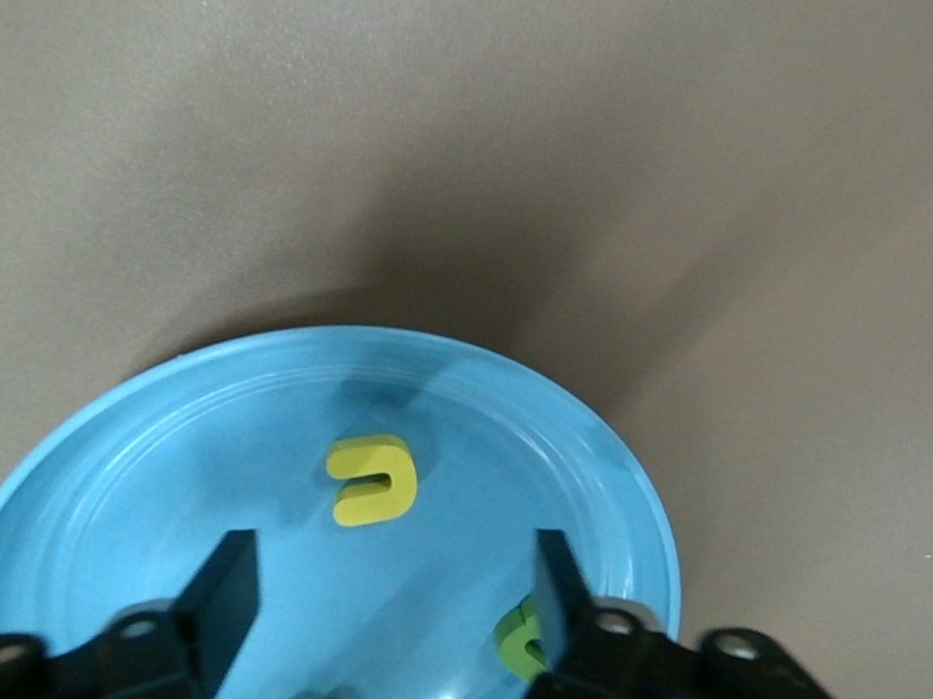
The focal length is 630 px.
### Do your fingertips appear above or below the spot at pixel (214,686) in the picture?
above

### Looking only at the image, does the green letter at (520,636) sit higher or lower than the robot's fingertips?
lower

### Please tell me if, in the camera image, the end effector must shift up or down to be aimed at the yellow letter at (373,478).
up

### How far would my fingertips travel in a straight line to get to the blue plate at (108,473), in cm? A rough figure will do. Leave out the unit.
8

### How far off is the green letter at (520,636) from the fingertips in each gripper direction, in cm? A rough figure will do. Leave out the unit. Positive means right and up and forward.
(4, -4, 3)

